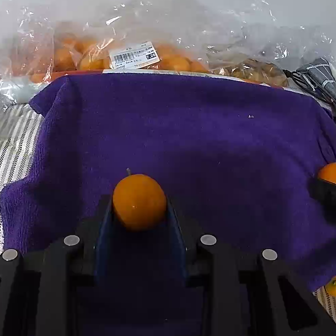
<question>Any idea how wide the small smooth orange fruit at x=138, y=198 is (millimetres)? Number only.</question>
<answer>29</answer>
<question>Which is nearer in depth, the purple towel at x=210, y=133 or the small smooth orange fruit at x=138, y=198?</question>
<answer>small smooth orange fruit</answer>
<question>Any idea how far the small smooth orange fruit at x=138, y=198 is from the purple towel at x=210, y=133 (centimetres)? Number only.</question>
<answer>11.3</answer>
